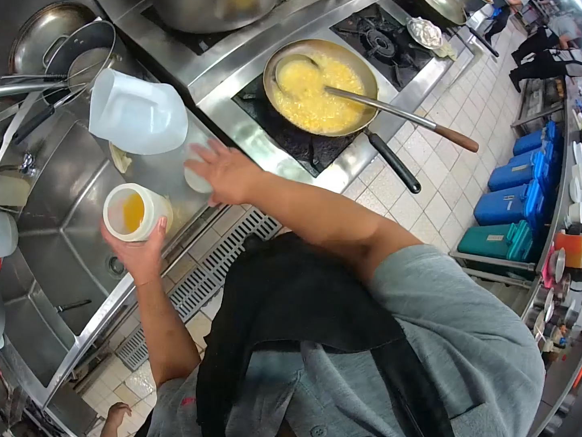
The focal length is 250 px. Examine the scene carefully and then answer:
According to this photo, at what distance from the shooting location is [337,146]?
2.003 ft

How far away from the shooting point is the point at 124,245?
0.340m

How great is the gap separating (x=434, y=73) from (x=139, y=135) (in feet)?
3.149

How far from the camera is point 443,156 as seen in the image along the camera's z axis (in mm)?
1536

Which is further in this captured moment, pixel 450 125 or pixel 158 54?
pixel 450 125

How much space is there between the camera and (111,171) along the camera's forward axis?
76.7 cm

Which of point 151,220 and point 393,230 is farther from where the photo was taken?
point 151,220

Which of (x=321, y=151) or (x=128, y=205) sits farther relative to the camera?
(x=321, y=151)

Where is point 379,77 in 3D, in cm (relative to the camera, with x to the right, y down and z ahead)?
(27.2, -41.4, 62.1)

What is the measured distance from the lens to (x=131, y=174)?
51.7 centimetres

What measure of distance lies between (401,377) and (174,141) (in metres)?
0.545

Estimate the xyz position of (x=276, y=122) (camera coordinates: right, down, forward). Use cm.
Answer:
(-3.4, -24.2, 59.2)

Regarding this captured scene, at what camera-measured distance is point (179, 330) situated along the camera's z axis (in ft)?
1.269

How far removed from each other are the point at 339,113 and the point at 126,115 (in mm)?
470

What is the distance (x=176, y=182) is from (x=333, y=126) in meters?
0.398

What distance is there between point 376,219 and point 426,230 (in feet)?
4.598

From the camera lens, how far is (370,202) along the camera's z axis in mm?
1455

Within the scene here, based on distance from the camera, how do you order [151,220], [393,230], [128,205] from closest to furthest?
[393,230] < [151,220] < [128,205]

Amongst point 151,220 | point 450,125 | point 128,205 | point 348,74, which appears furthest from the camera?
point 450,125

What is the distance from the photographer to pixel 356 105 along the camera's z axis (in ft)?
1.852

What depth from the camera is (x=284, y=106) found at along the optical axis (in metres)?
0.544

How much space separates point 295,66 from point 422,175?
50.01 inches

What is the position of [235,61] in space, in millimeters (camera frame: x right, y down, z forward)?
(-136, -401, 534)
